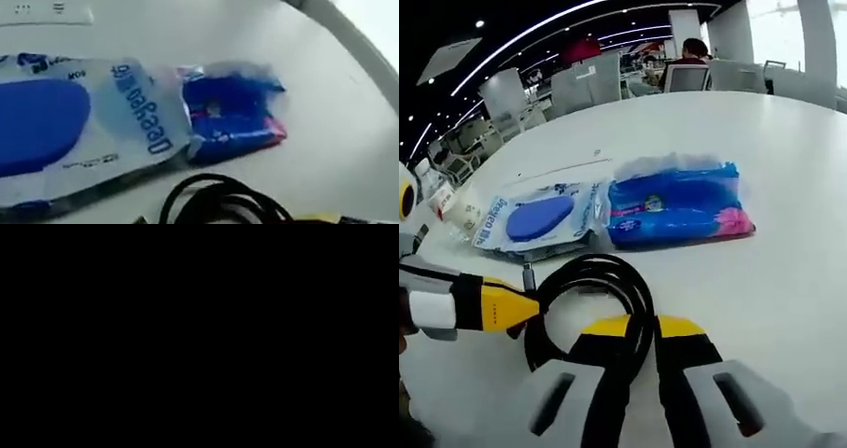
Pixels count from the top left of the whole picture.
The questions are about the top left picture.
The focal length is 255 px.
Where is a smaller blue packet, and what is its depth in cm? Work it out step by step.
Location: (231, 109)
Edges: (231, 62), (239, 156)
Span in the image = √((239 − 231)² + (156 − 62)²) = 94 px
Actual span ≈ 8.4 cm
Distance = focal length × actual span / span in the image = 255 × 8.4 / 94 = 22.8 cm
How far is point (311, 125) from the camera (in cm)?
30.6
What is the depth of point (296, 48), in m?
0.476
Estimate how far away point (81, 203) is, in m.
0.140
